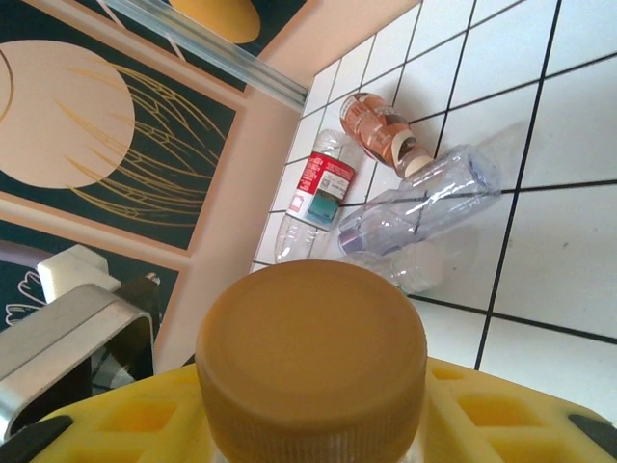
<question>Estimate the width of the amber-brown bottle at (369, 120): is it below 4 centimeters?</question>
<answer>no</answer>
<question>In camera depth, does carrying the amber-brown bottle to the orange-brown cap at (311, 346) take it farther from the lens or closer to the lens?</question>
<answer>closer</answer>
<question>Please state whether the amber-brown bottle is down or up from the orange-brown cap at (311, 346) in the image frame.</question>
<answer>up</answer>
